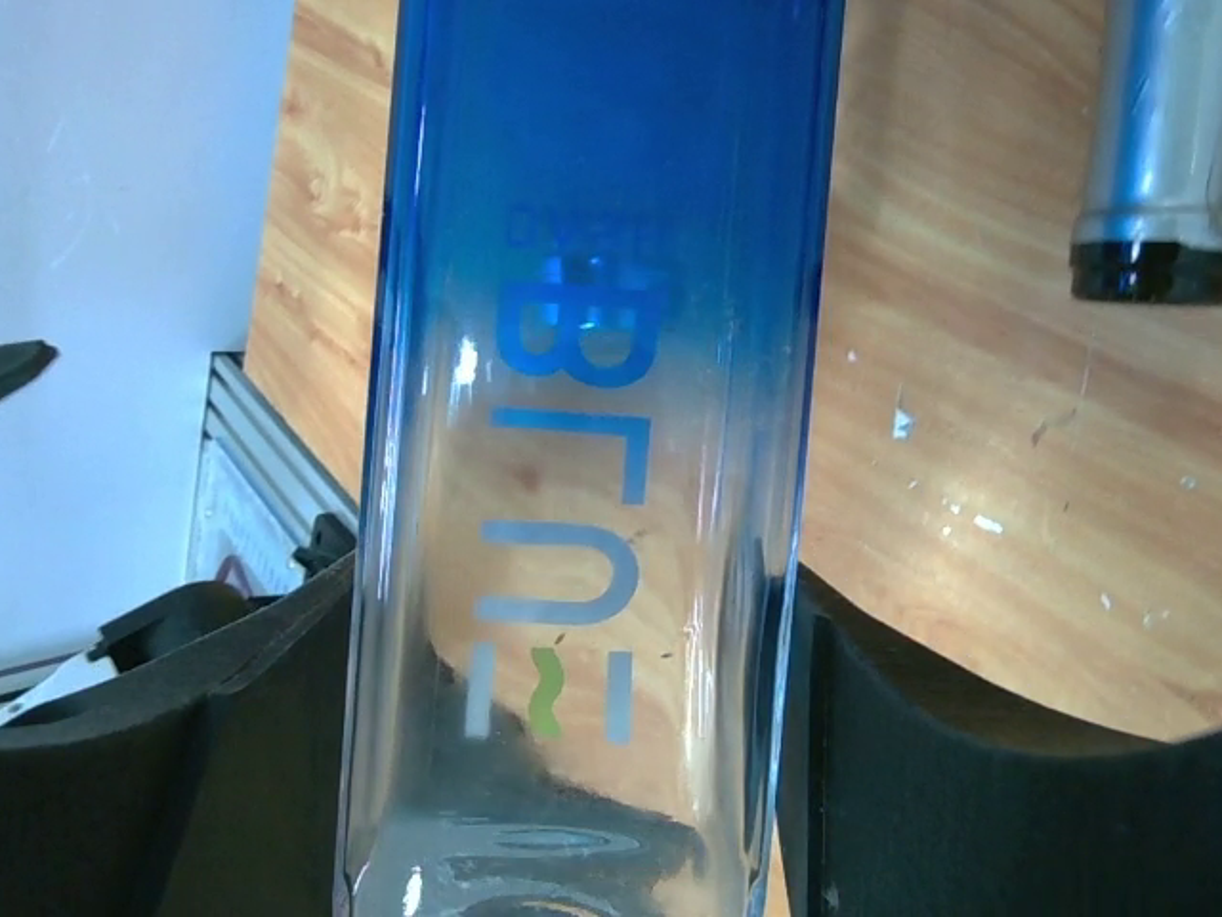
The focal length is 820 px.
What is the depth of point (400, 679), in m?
0.099
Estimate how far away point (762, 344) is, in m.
0.099
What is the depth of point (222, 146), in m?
0.584
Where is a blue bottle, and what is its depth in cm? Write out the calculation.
Position in the image: (611, 125)
Endpoints: (368, 440), (800, 473)
Apparent size = sqrt((800 - 368)^2 + (473 - 440)^2) = 433 px
Physical size: about 5.3 cm
Depth = focal length * physical size / apparent size = 820 * 5.3 / 433 = 10.0 cm
